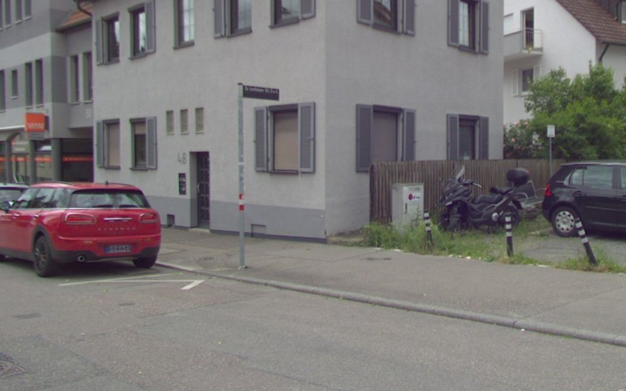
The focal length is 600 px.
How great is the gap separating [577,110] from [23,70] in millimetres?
20615

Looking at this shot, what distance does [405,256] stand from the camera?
9.93 meters

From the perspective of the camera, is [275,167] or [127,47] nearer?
[275,167]

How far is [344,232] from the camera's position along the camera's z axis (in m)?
12.5

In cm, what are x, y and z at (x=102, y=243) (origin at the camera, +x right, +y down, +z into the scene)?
(-322, 70, 979)

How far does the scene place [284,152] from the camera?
13.1 metres

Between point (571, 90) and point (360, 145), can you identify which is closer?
point (360, 145)

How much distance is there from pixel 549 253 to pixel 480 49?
25.7 ft

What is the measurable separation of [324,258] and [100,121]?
1175 cm

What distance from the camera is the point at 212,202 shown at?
1503 centimetres

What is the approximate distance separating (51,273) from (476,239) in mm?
7237

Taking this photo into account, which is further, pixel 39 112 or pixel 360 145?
pixel 39 112

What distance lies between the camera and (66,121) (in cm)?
2305

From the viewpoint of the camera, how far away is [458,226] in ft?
38.6

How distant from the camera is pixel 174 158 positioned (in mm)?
16351

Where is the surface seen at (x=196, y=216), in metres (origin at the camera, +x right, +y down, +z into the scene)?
(-2.97, 0.52, 16.10)

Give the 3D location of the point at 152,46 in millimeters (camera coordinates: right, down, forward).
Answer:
(-4314, -3964, 16814)

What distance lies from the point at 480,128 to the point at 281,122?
19.4 ft

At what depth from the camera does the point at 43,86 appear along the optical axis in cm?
2312

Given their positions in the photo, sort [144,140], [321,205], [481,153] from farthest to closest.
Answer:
[144,140] > [481,153] > [321,205]

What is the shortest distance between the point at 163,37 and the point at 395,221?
28.9ft

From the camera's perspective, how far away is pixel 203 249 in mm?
12501

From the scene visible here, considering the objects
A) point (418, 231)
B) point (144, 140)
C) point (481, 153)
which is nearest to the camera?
point (418, 231)
